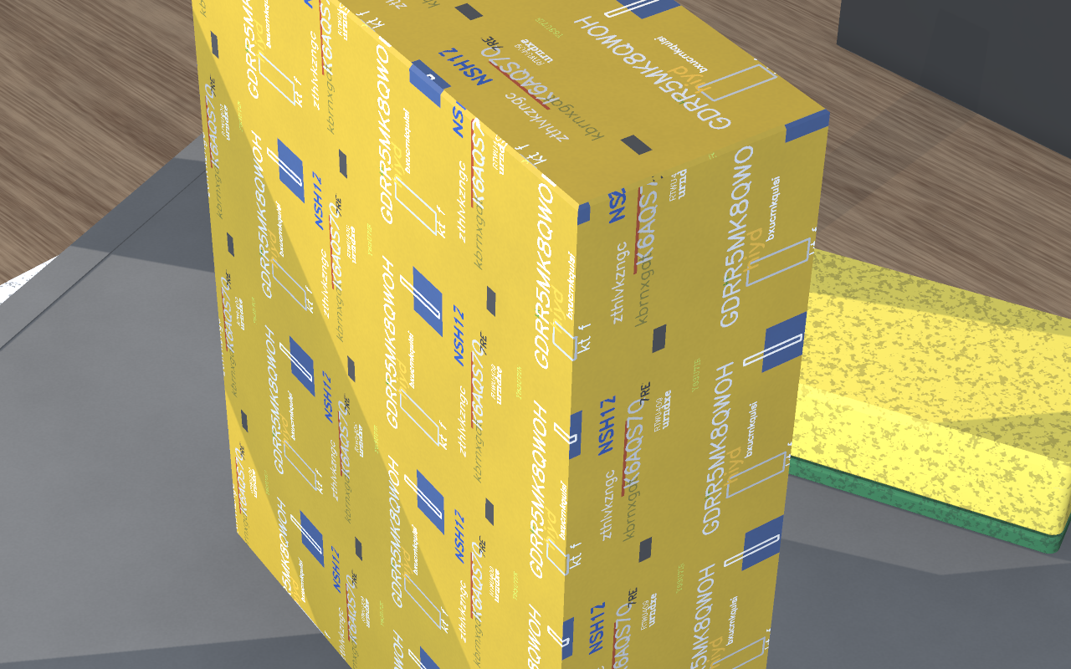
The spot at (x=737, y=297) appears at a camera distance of 18.0 inches.
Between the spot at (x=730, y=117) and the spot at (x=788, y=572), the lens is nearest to the spot at (x=730, y=117).
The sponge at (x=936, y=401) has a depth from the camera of 25.0 inches.
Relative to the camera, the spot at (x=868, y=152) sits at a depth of 117.1 inches.
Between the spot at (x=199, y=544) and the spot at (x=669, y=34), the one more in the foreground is the spot at (x=669, y=34).
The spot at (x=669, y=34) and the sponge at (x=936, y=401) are 8.1 inches apart.
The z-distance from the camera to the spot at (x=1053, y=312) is 107.3 inches.
